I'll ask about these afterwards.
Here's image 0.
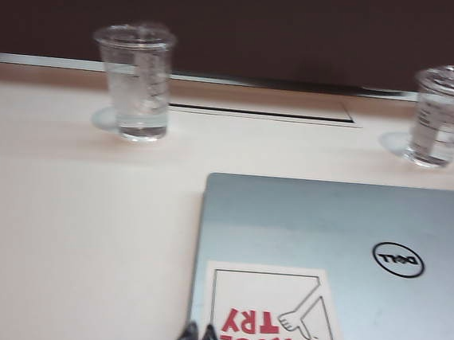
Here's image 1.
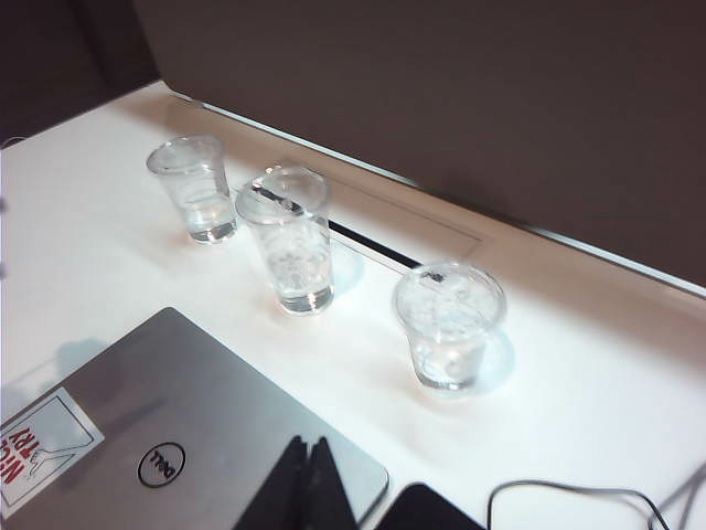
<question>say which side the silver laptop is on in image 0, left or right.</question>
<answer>right</answer>
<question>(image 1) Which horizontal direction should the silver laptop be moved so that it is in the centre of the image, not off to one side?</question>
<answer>right</answer>
